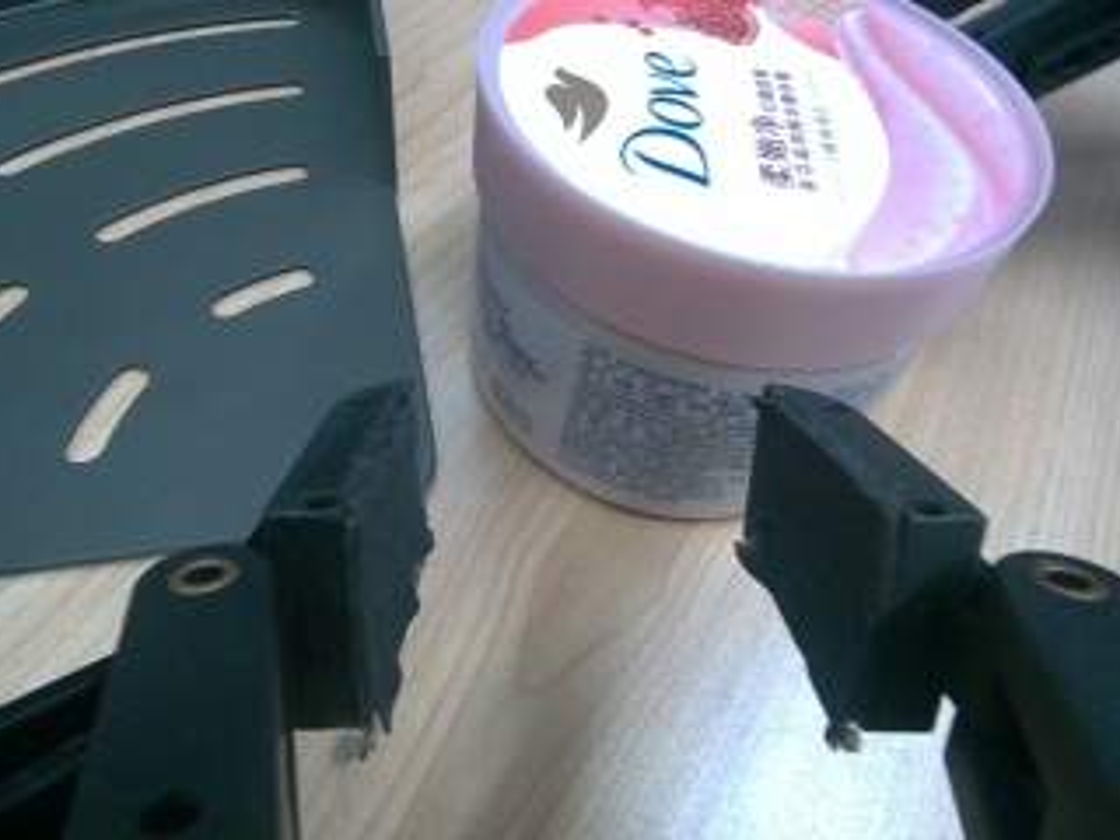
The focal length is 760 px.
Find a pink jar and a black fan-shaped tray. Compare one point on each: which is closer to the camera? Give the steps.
Pink jar: pixel (768, 176), depth: about 11.3 cm
Black fan-shaped tray: pixel (15, 260), depth: about 18.2 cm
Compare the depths: 11.3 < 18.2
Closer: pink jar
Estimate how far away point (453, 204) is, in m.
0.210
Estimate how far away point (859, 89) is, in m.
0.130
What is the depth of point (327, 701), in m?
0.077
